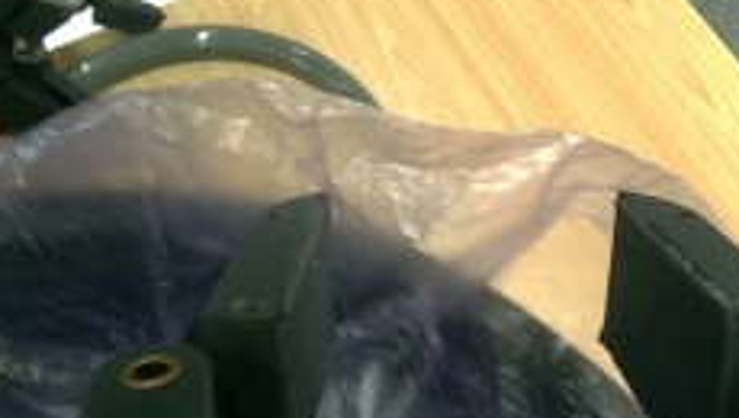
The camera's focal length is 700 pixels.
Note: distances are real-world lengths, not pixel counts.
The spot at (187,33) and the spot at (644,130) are 30.1 centimeters apart.
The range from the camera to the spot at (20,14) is 35.8 centimeters.
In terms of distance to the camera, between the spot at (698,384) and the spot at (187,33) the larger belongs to the spot at (187,33).
